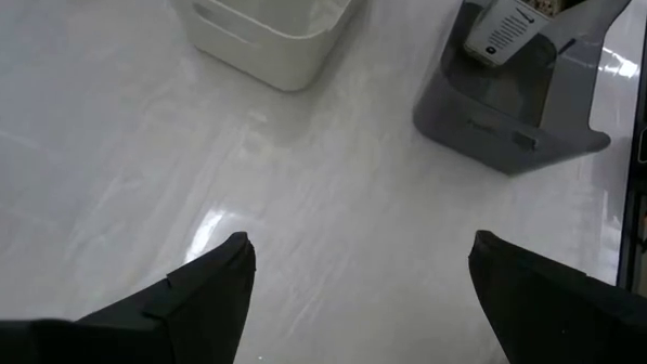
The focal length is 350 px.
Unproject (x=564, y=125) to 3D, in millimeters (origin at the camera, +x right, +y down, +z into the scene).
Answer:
(209, -50, 300)

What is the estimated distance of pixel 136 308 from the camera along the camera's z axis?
0.062 m

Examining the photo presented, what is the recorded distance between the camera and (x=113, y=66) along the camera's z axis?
30.8 cm

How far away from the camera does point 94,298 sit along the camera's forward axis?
0.251 meters

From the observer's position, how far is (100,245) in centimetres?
26.2

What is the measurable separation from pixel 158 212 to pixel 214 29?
0.492 ft

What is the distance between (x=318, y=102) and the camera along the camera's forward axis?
32.2 centimetres

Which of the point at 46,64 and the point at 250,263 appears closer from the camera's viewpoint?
the point at 250,263

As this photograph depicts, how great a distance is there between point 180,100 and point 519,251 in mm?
293

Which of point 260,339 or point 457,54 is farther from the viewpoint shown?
point 457,54

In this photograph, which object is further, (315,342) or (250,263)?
(315,342)

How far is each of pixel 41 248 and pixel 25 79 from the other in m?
0.145

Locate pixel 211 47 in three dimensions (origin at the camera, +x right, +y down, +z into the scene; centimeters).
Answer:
(-9.6, -11.6, 30.5)

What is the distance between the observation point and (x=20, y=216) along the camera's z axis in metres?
0.262

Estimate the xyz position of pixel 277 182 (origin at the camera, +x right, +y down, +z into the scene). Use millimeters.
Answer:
(-38, 1, 294)

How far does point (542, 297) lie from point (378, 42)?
32.3 centimetres

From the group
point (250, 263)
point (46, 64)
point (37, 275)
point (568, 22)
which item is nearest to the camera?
point (250, 263)

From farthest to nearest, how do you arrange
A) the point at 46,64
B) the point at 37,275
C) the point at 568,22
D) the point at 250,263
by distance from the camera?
the point at 568,22 > the point at 46,64 > the point at 37,275 > the point at 250,263

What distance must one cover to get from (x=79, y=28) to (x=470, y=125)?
0.348 meters

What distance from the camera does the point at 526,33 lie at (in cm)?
29.8

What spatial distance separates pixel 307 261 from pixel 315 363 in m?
0.075

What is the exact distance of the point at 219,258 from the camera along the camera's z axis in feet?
0.280

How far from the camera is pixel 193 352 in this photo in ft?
0.223
